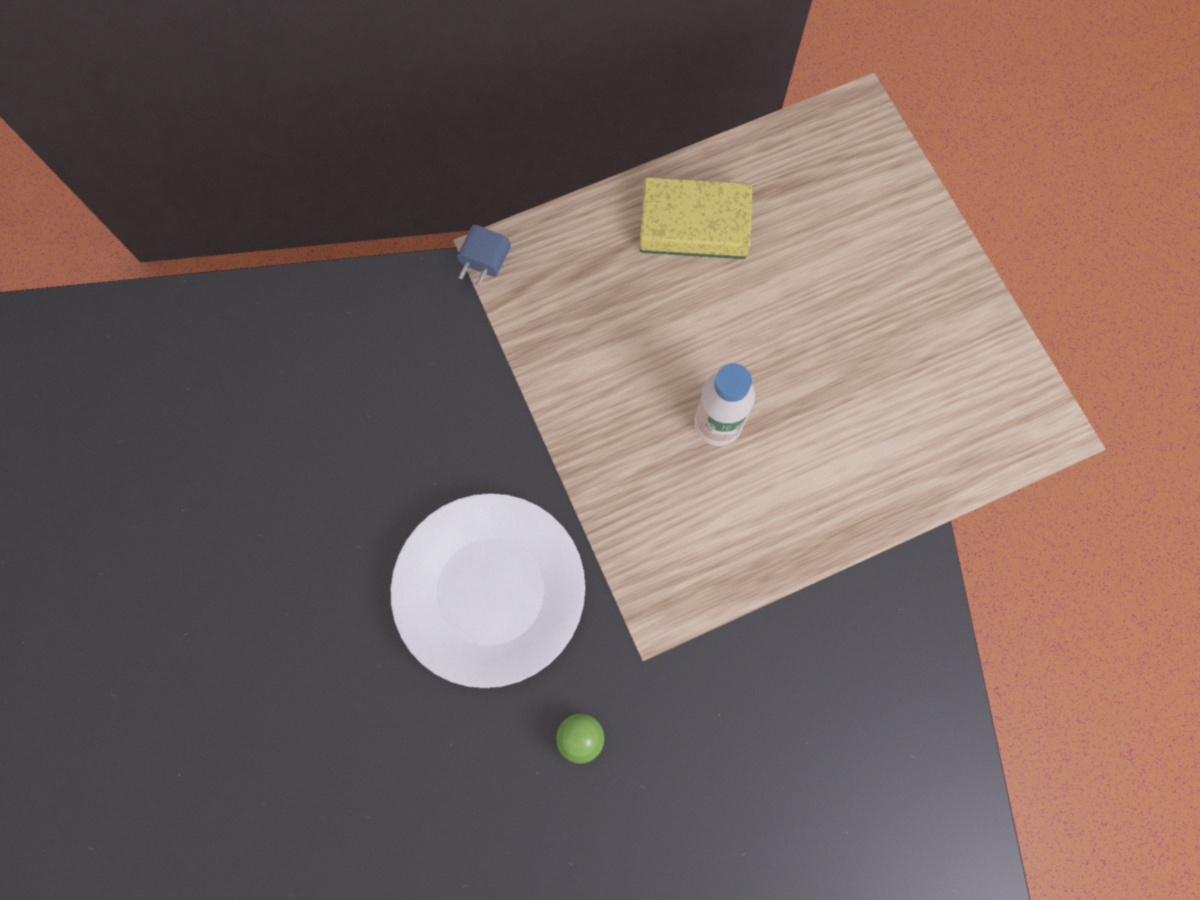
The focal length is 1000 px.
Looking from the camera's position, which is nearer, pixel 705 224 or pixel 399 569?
pixel 399 569

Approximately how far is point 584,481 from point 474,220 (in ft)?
2.764

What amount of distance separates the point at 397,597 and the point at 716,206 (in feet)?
1.554

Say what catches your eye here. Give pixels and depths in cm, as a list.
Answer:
- charger [483, 252]: 96.0 cm
- sponge [696, 218]: 96.4 cm

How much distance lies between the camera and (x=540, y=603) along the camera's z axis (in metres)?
0.889

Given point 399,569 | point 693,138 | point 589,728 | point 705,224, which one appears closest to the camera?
point 589,728

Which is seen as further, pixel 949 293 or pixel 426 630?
pixel 949 293

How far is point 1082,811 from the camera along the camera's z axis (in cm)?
140.7

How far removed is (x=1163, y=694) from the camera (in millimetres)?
1451

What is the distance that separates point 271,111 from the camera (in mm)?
1315

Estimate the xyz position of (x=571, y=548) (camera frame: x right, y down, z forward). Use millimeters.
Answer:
(-25, 87, 885)

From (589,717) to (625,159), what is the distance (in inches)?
37.22

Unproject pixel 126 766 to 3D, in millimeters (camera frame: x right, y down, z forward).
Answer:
(-404, 270, 855)

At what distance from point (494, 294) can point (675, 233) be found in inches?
7.25

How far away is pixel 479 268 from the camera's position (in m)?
0.973

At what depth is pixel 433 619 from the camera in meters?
0.882

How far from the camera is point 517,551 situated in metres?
0.902

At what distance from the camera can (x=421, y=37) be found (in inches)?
47.70
